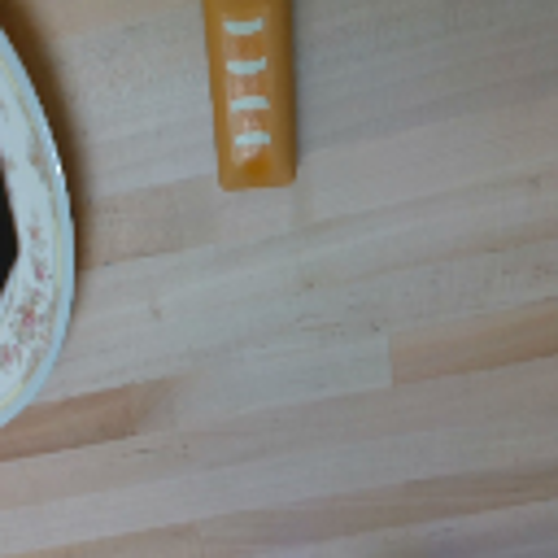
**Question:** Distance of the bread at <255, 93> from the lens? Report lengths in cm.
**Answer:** 30.4 cm.

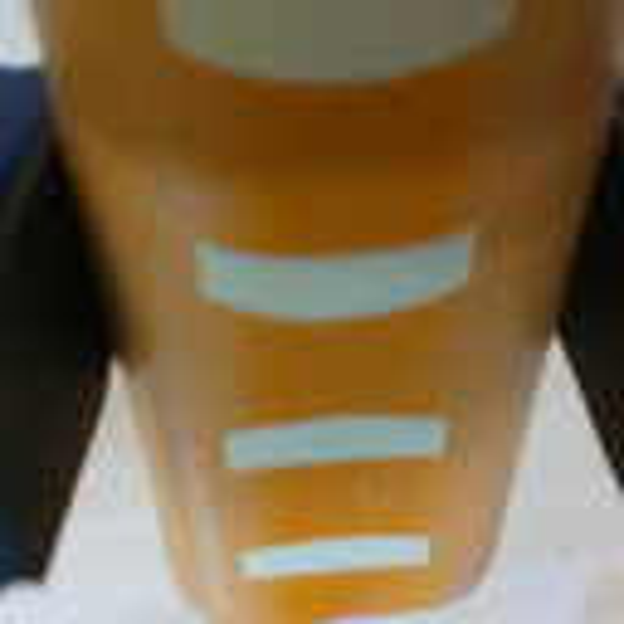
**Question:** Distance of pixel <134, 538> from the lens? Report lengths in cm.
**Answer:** 16.1 cm.

